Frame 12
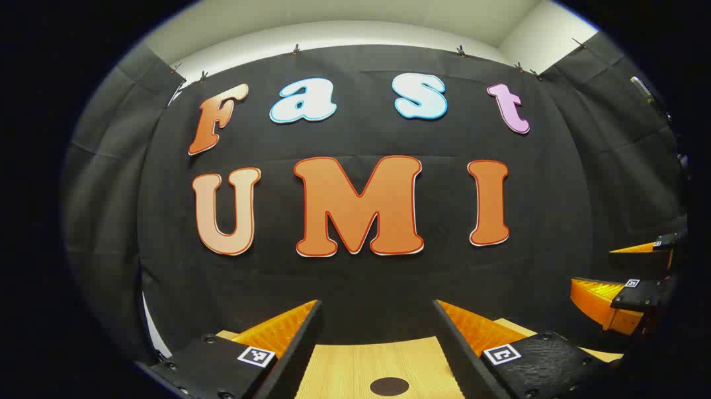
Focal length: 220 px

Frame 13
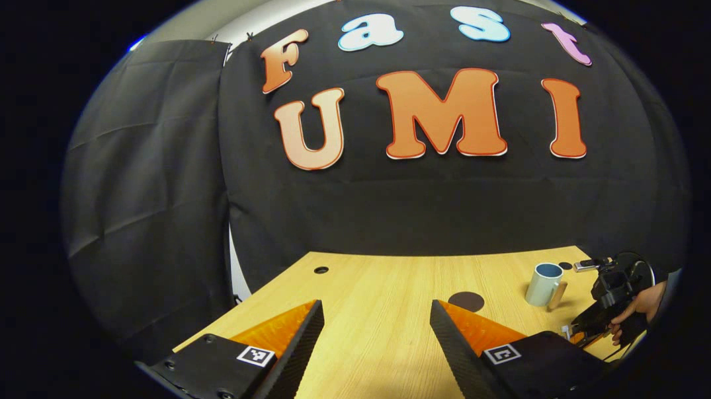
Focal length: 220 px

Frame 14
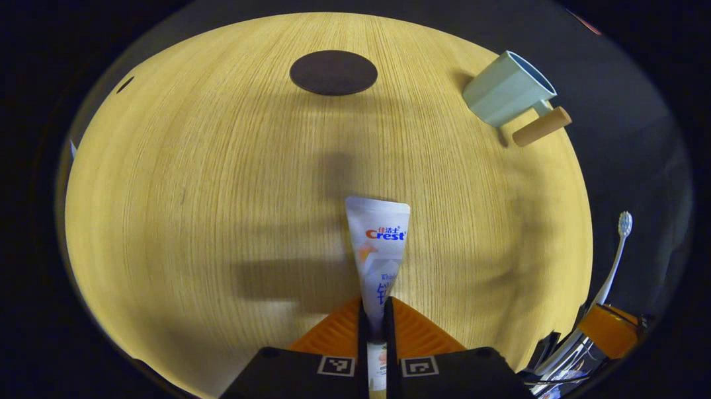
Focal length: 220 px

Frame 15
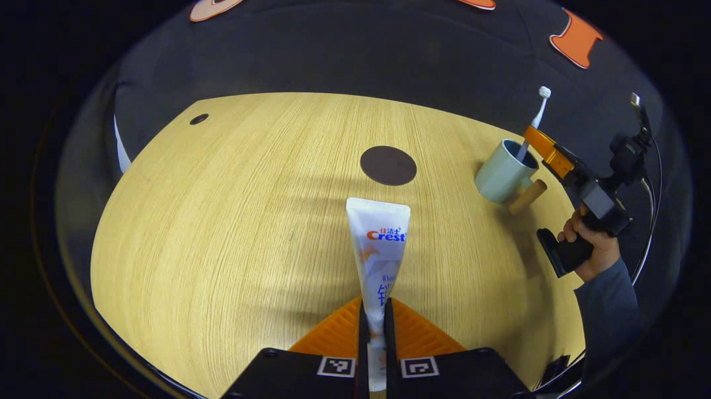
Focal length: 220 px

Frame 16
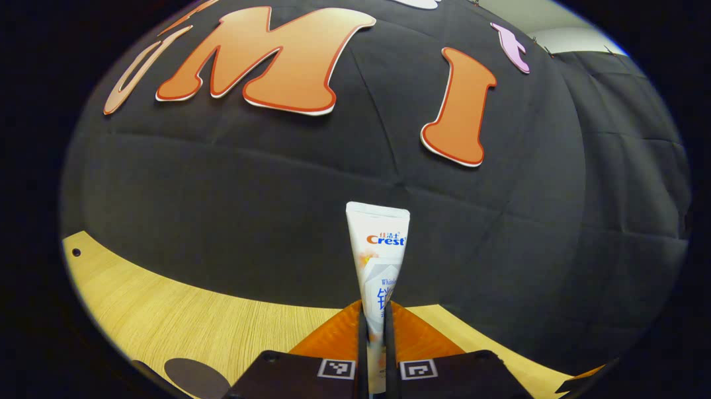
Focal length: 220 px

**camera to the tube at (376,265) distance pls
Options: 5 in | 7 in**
5 in

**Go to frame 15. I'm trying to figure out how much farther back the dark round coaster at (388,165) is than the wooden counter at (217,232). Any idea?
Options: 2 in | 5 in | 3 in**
5 in

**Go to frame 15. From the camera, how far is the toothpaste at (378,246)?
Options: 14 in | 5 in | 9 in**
5 in

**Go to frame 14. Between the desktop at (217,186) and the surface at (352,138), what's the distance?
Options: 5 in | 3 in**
5 in

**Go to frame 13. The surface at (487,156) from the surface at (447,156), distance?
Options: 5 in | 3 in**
5 in

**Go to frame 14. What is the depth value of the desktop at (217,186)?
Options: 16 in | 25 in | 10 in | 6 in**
6 in

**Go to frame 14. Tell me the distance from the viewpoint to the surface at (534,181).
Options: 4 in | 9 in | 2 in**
9 in

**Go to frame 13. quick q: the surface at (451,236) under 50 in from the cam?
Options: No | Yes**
Yes

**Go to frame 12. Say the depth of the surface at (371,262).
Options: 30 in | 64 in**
30 in

